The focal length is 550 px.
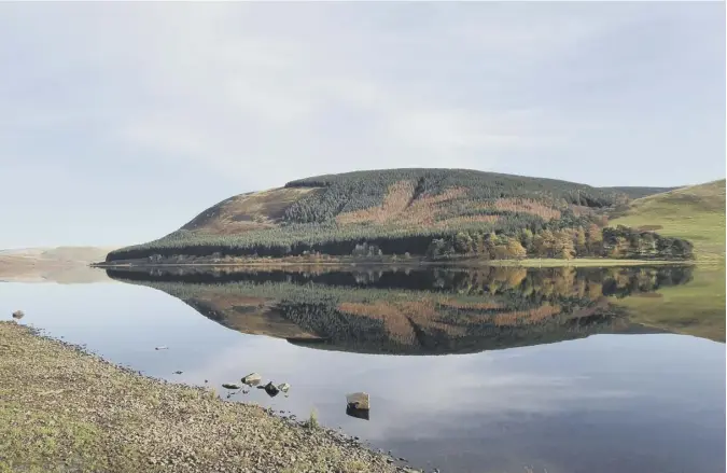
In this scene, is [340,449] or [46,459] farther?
[340,449]

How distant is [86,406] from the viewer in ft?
101

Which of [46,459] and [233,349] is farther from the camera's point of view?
[233,349]

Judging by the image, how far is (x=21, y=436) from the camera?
23406 millimetres

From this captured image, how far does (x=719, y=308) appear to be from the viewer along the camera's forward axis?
260ft

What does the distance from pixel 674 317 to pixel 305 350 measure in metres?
50.3

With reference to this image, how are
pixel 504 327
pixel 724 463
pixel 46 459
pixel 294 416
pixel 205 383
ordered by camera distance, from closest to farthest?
pixel 46 459 → pixel 724 463 → pixel 294 416 → pixel 205 383 → pixel 504 327

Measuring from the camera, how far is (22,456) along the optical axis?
21.5m

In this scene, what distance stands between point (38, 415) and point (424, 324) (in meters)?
54.4

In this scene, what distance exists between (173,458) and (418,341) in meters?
42.0

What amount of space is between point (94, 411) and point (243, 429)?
8345 millimetres

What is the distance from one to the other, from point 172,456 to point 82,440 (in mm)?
4098

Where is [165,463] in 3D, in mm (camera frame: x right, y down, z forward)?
(-8327, 9549, 23078)

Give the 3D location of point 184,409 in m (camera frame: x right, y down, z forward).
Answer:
(-10.66, 10.34, 32.75)

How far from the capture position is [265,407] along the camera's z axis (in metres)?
36.3

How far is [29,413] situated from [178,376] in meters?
19.8

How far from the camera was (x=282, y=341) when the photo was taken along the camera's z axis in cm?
6662

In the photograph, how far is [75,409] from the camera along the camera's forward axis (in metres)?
29.5

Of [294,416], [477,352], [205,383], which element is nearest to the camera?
[294,416]

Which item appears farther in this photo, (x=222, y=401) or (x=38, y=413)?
(x=222, y=401)

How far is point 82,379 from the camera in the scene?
126ft

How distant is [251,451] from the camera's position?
2570cm

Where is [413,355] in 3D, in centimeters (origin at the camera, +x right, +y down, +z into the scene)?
(500, 1196, 5544)
